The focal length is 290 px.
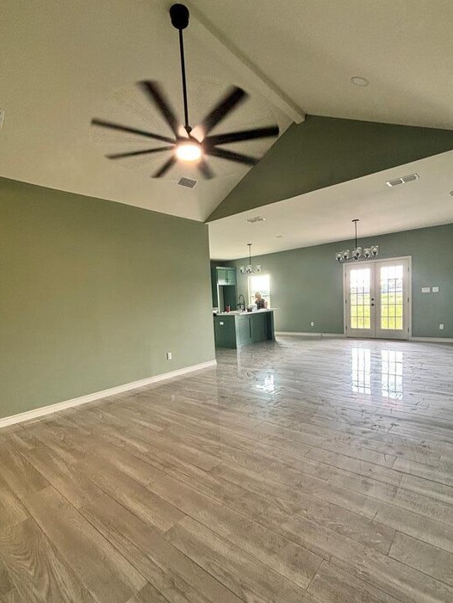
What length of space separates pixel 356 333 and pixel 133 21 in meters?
8.00

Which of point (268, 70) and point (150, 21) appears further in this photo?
point (268, 70)

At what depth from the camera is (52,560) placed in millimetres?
1361

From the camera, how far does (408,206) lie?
5442 mm

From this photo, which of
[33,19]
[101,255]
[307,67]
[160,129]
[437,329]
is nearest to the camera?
[33,19]

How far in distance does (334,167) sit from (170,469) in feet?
13.6

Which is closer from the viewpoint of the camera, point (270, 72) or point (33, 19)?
point (33, 19)

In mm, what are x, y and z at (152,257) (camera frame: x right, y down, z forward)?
(-1253, -706, 4907)

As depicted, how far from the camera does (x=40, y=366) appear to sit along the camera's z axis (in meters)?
3.54

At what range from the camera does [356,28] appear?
217cm

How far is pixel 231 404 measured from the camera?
3454 mm

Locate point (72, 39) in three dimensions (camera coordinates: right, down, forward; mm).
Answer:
(-1246, -2099, 2513)

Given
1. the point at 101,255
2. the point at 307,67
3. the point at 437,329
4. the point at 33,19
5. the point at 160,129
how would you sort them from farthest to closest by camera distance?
1. the point at 437,329
2. the point at 101,255
3. the point at 160,129
4. the point at 307,67
5. the point at 33,19

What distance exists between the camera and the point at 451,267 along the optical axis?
22.3 ft

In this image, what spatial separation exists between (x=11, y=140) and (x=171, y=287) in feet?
9.20

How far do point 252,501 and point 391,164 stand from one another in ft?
12.9

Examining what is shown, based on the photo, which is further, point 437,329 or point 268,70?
point 437,329

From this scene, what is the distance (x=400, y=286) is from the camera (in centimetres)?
757

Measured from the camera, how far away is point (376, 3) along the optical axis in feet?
6.29

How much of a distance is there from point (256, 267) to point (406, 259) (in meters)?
4.43

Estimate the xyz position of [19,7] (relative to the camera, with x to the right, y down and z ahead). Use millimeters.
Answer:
(-1491, -2098, 2249)

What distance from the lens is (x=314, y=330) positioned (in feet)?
30.0

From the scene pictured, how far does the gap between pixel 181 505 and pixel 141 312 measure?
132 inches
